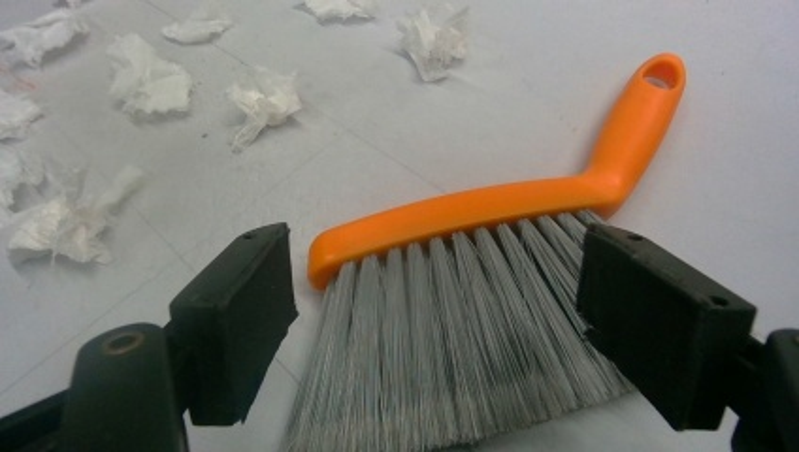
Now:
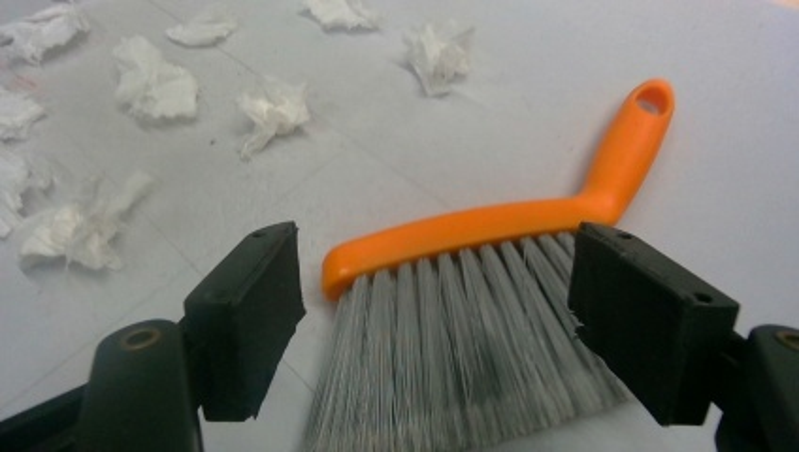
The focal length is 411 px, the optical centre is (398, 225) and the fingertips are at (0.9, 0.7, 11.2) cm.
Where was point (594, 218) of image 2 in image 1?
[600, 199]
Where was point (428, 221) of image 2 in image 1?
[420, 204]
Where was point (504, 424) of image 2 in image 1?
[498, 415]
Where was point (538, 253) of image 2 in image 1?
[536, 235]
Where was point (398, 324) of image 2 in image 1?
[386, 313]
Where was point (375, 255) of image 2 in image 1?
[364, 240]
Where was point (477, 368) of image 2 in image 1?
[470, 357]
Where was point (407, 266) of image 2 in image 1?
[397, 252]
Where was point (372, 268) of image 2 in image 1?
[360, 253]
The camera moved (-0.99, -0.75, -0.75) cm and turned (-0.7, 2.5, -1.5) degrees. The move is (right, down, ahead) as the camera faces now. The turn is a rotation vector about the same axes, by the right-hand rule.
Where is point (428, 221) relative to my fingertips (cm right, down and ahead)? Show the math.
Same point in image 1: (420, 204)
Lens distortion: small
Without the rotation = (420, 204) rotated by (0.7, -2.5, 1.5) degrees = (403, 199)
Disparity in x = 403 − 428 = -25 px
Pixels from centre = 403 − 398 = 5 px
Depth = (focal length × move right − pixels from centre × move ahead) ÷ disparity = (411 × (-0.99) − 5 × (-0.75)) ÷ (-25) = (-406.89 − (-3.75)) ÷ (-25) = -403.14 ÷ (-25) = 16.1 cm
Right of the camera = (x − centre x) × depth ÷ focal length = (428 − 398) × 16.1 ÷ 411 = 1.2 cm
Down from the camera = (y − centre y) × depth ÷ focal length = (221 − 225) × 16.1 ÷ 411 = -0.2 cm
From the fingertips = (right, down, depth) − fingertips = (1.2, -0.2, 16.1) − (0.9, 0.7, 11.2) = (0.3, -0.9, 4.9) cm
Between the fingers? no
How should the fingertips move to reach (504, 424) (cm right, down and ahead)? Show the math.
Same point in image 1: (498, 415)
Lens distortion: small
Without the rotation = (498, 415) rotated by (0.7, -2.5, 1.5) degrees = (474, 409)
Disparity in x = 474 − 504 = -30 px
Pixels from centre = 474 − 398 = 76 px
Depth = (focal length × move right − pixels from centre × move ahead) ÷ disparity = (411 × (-0.99) − 76 × (-0.75)) ÷ (-30) = (-406.89 − (-57)) ÷ (-30) = -349.89 ÷ (-30) = 11.7 cm
Right of the camera = (x − centre x) × depth ÷ focal length = (504 − 398) × 11.7 ÷ 411 = 3.0 cm
Down from the camera = (y − centre y) × depth ÷ focal length = (424 − 225) × 11.7 ÷ 411 = 5.7 cm
From the fingertips = (right, down, depth) − fingertips = (3.0, 5.7, 11.7) − (0.9, 0.7, 11.2) = (2.1, 5.0, 0.5) cm
Between the fingers? no
